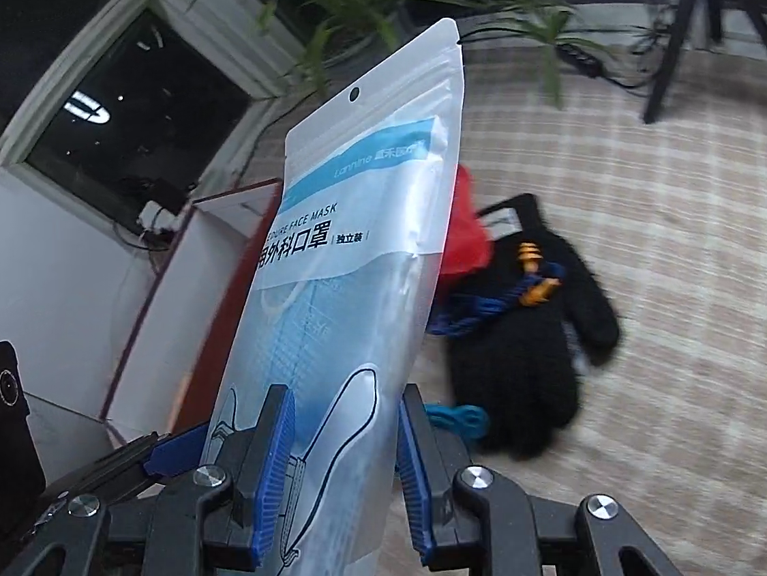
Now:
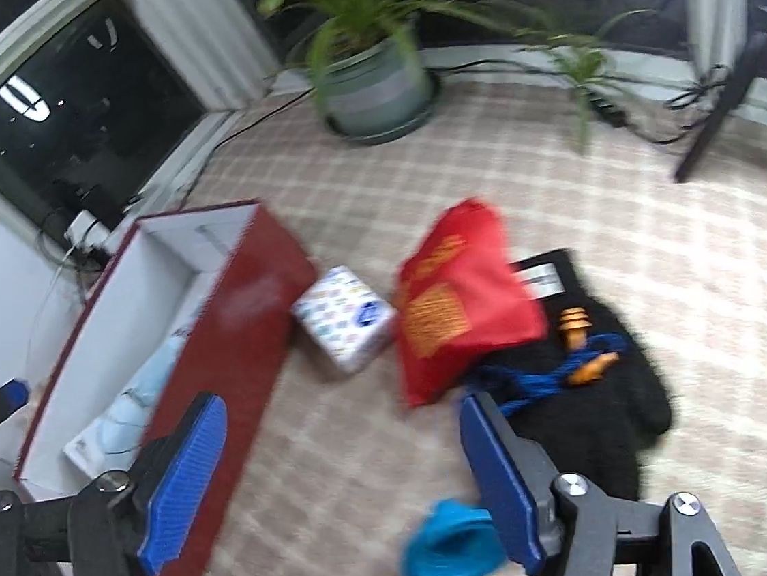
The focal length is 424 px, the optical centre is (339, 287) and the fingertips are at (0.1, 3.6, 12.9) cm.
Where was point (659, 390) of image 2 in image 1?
[606, 312]
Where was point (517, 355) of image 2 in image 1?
[481, 283]
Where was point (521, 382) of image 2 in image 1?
[477, 304]
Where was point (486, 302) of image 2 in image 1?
[447, 241]
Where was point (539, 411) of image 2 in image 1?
[488, 327]
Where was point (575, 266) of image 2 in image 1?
[540, 207]
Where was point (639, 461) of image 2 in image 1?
[580, 372]
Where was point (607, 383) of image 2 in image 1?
[550, 304]
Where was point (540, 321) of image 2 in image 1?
[492, 254]
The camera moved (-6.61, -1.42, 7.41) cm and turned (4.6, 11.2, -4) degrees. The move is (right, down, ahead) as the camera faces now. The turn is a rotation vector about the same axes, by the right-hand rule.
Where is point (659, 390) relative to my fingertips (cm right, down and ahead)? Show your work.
Match in image 1: (606, 312)
Lens distortion: too large to triangulate
Depth ≈ 18.3 cm
Right of the camera ≈ 18.0 cm
Down from the camera ≈ 5.8 cm
From the fingertips = (right, down, depth) - fingertips = (18.0, 5.8, 18.3) - (0.1, 3.6, 12.9) = (17.9, 2.2, 5.4) cm
Would the fingertips close on that exact spot? no
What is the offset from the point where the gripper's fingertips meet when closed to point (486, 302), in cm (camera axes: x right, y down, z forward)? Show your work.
Match in image 1: (447, 241)
Lens distortion: small
With the camera's turn undone = (447, 241) rotated by (-4.6, -11.2, 4) degrees = (363, 281)
Parallax in x = 363 - 486 = -123 px
Pixels from centre = 363 - 339 = 24 px
Depth = (focal length × move right - pixels from centre × move ahead) / parallax = (424 × (-6.61) - 24 × 7.41) / (-123) = (-2802.64 - 177.84) / (-123) = -2980.48 / (-123) = 24.2 cm
Right of the camera ≈ 8.7 cm
Down from the camera ≈ 0.9 cm
From the fingertips = (right, down, depth) - fingertips = (8.7, 0.9, 24.2) - (0.1, 3.6, 12.9) = (8.6, -2.7, 11.3) cm
Would the fingertips close on that exact spot? no
